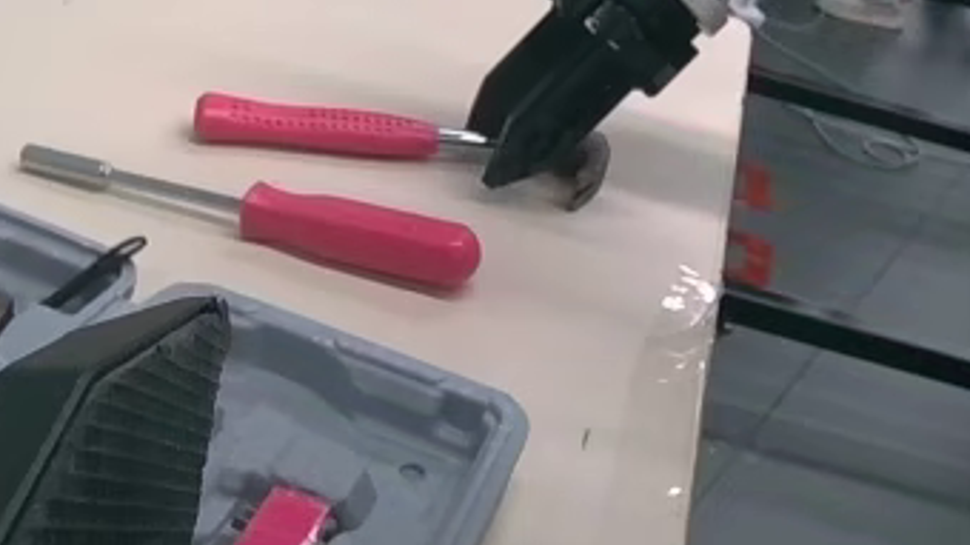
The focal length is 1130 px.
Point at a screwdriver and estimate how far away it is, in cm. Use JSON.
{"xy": [389, 243], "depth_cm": 39.4}
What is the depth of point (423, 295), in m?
0.396
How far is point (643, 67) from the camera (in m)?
0.442
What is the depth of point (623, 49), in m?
0.438
